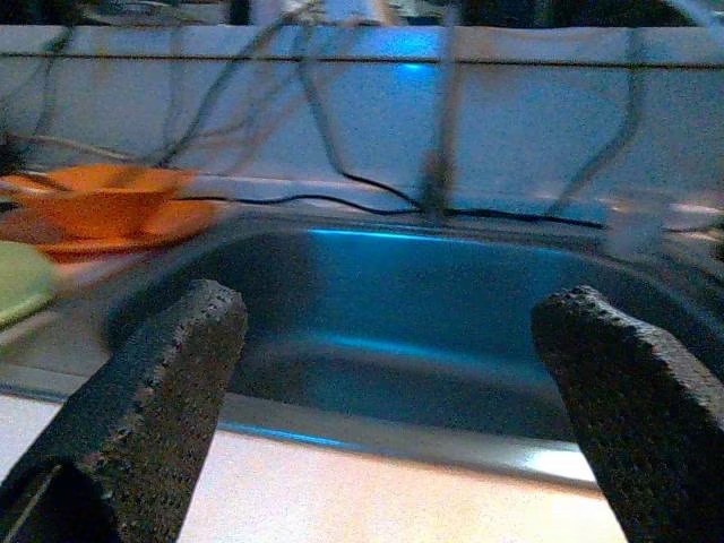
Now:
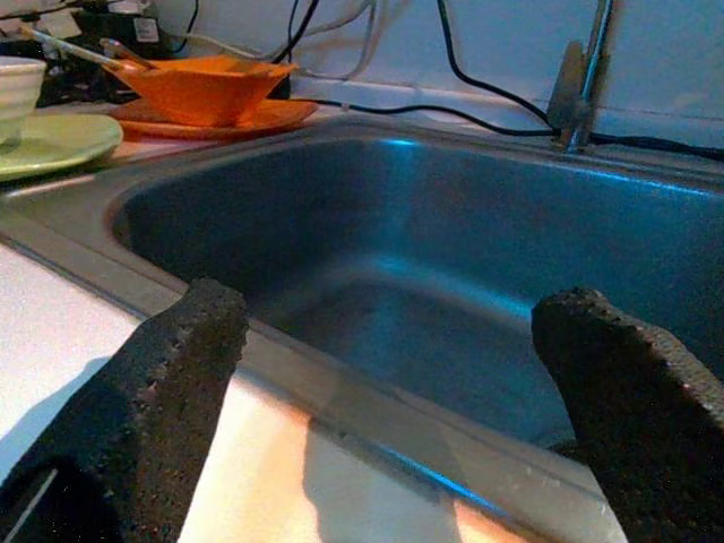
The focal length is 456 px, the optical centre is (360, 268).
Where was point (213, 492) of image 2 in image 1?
[403, 524]
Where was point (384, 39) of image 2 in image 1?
[263, 141]
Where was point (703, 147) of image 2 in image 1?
[519, 213]
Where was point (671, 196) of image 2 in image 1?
[514, 252]
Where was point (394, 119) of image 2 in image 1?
[282, 208]
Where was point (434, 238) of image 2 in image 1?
[342, 308]
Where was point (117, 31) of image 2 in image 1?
out of view
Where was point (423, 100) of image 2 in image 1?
[302, 190]
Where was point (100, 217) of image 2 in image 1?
[98, 352]
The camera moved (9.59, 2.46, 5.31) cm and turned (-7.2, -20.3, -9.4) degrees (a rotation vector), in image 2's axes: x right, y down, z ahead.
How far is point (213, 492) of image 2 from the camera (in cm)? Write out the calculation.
Match in image 1: (403, 524)
Lens distortion: small
Without the rotation = (403, 524) rotated by (7.2, 20.3, 9.4) degrees = (529, 487)
Shift in x = 529 - 213 = 316 px
Pixels from centre = 529 - 360 = 169 px
Depth = (focal length * move right - pixels from centre * move ahead) / shift = (456 * 9.59 - 169 * 5.31) / 316 = (4373.04 - 897.39) / 316 = 3475.65 / 316 = 11.0 cm
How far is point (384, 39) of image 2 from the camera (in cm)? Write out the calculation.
Match in image 1: (263, 141)
Lens distortion: small
Without the rotation = (263, 141) rotated by (7.2, 20.3, 9.4) degrees = (453, 76)
Shift in x = 453 - 384 = 69 px
Pixels from centre = 453 - 360 = 93 px
Depth = (focal length * move right - pixels from centre * move ahead) / shift = (456 * 9.59 - 93 * 5.31) / 69 = (4373.04 - 493.83) / 69 = 3879.21 / 69 = 56.2 cm
